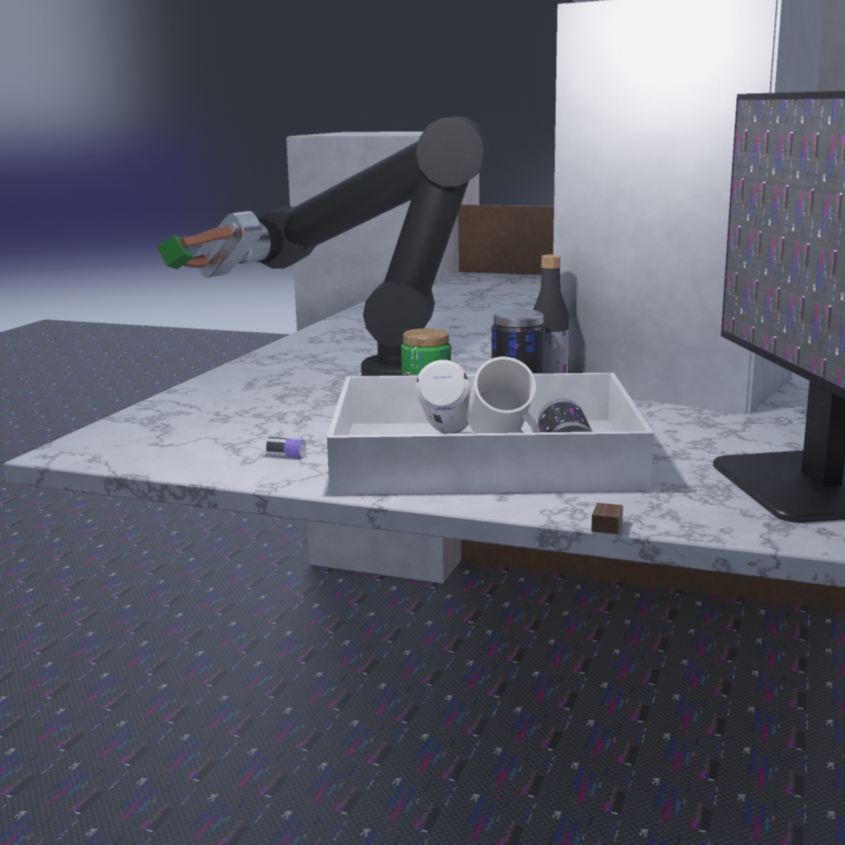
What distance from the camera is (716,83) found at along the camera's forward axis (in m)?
1.51

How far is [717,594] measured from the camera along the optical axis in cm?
303.2

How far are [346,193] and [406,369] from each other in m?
0.42

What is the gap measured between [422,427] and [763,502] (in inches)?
20.66

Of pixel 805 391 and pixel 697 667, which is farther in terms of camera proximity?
pixel 697 667

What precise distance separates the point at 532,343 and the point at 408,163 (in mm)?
394

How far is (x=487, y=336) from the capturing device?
2.18 meters

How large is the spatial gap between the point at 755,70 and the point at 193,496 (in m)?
0.97

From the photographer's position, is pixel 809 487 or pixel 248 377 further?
pixel 248 377

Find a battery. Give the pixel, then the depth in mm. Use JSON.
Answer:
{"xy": [286, 447], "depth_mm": 1443}

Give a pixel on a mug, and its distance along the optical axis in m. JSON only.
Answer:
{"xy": [502, 393], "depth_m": 1.415}

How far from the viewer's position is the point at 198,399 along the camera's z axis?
5.761 feet

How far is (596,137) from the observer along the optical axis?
163.1cm

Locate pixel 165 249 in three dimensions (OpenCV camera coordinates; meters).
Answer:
(-0.446, -0.300, 1.827)

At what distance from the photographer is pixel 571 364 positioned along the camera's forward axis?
175.5 cm

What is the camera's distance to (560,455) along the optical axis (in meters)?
1.30

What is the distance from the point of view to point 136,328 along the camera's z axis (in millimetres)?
6876

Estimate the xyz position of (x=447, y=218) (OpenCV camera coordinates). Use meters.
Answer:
(0.041, -0.336, 1.733)
